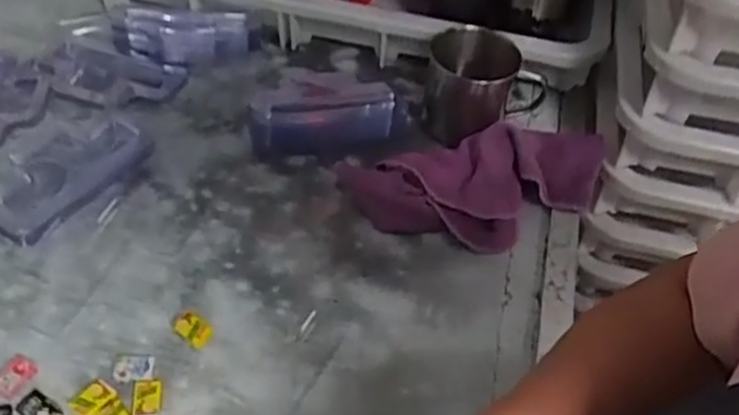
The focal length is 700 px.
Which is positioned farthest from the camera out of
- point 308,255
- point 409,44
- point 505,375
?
point 409,44

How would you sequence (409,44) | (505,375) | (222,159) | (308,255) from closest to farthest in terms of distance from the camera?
1. (505,375)
2. (308,255)
3. (222,159)
4. (409,44)

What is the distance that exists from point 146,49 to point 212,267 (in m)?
0.277

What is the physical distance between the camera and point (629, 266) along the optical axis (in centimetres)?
69.7

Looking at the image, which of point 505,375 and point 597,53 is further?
point 597,53

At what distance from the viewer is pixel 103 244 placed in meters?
0.562

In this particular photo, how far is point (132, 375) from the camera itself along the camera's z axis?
47.2 cm

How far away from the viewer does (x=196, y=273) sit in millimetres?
544

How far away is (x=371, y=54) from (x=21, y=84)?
356mm

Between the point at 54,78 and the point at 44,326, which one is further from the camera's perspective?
the point at 54,78

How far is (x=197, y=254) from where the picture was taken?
0.557 metres

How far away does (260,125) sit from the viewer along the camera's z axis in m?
0.613

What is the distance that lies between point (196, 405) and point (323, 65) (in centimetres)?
39.2

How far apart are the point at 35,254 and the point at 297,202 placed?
0.687ft

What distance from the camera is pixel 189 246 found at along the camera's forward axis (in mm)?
562

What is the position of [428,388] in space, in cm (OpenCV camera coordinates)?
(4.1, 12.6, 48.6)

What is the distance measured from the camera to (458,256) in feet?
1.853

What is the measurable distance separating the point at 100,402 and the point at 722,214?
1.699ft

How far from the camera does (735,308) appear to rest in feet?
1.154

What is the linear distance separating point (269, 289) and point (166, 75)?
0.286m

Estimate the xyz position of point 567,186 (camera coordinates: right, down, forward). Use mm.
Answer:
(175, -18, 620)

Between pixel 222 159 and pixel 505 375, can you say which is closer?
pixel 505 375

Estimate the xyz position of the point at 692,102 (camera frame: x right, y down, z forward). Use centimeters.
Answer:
(25.8, -8.4, 56.0)
